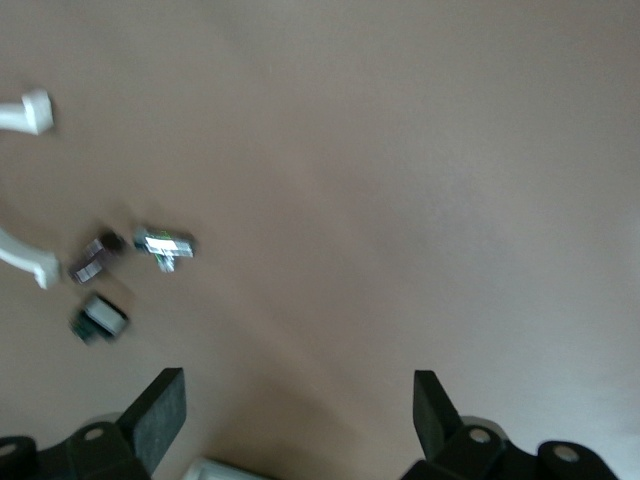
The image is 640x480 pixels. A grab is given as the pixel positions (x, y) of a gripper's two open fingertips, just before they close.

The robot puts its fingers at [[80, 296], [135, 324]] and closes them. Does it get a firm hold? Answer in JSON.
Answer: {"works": true}

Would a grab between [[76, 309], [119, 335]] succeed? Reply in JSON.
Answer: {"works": true}

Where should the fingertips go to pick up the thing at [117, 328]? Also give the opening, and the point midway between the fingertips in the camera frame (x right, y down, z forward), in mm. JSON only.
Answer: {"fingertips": [[69, 301], [122, 340]], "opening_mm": 75, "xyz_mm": [-269, 92, 458]}

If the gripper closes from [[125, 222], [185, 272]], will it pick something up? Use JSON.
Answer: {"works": true}

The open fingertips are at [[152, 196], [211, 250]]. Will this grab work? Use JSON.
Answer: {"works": false, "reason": "slips"}

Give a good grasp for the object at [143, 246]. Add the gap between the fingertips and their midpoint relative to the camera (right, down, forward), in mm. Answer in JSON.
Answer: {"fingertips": [[134, 217], [188, 268]], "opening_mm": 77, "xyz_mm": [-170, 0, 410]}

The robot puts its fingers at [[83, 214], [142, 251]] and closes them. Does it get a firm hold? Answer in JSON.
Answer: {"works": false, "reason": "slips"}

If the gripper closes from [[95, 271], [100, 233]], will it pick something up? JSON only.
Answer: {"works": false, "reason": "too_narrow"}

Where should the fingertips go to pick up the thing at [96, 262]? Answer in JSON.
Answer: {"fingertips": [[81, 240], [118, 268]]}

